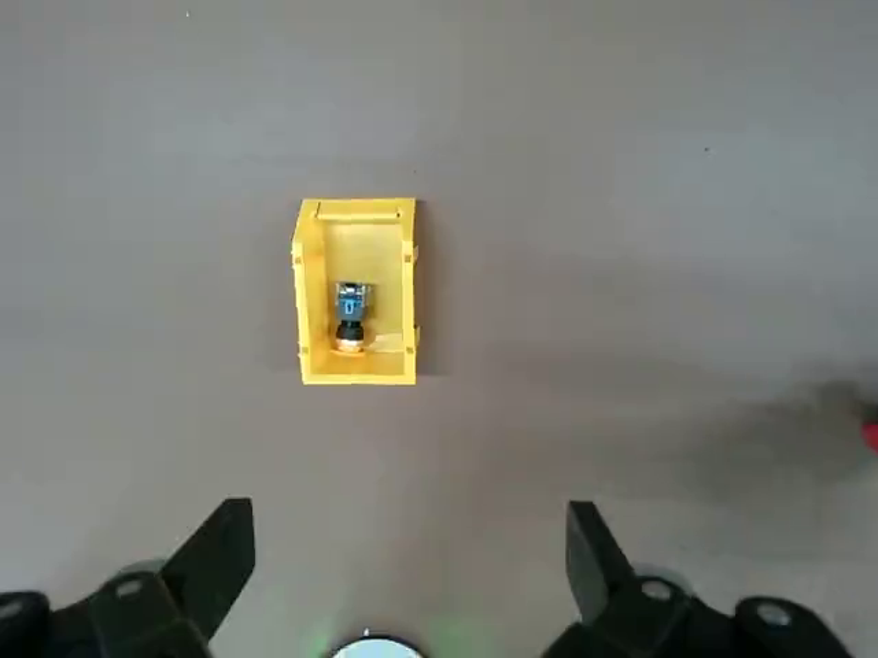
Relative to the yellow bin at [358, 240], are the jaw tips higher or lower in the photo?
Lower
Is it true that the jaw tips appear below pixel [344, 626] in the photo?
No
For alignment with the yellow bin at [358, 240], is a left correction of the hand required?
Yes
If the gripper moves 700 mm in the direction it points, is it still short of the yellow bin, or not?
No
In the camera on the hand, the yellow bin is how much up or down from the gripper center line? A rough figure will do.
Up 99 mm
